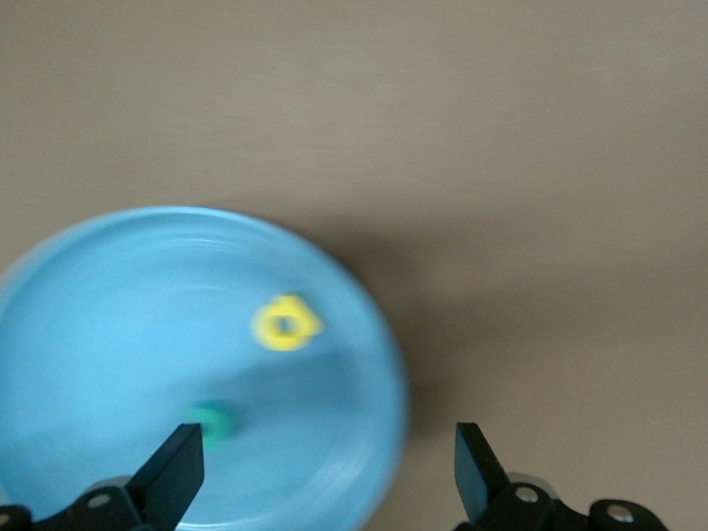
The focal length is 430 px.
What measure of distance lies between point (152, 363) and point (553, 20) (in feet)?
0.841

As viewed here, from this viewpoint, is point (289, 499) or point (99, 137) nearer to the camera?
point (99, 137)

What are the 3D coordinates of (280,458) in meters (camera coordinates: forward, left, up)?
(0.225, 0.041, -0.099)

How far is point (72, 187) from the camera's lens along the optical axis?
0.655 feet

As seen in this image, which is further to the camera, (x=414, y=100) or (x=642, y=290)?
(x=642, y=290)

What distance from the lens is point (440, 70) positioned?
20.2 centimetres

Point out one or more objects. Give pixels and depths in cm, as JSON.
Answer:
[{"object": "blue plate", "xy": [112, 332], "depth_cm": 20.9}]

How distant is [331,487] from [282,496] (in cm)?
2.8

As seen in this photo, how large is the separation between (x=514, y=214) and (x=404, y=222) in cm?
5.7

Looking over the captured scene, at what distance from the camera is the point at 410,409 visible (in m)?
0.232

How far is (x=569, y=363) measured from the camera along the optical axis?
235 mm

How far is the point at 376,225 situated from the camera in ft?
0.698

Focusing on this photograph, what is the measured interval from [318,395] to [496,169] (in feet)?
0.475

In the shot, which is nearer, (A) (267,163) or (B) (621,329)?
(A) (267,163)

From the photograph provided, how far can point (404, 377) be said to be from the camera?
228 millimetres

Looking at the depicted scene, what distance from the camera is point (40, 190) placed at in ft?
0.653

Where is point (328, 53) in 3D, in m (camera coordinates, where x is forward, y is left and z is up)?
(0.197, 0.014, 0.100)

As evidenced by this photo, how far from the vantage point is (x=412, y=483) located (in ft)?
0.789
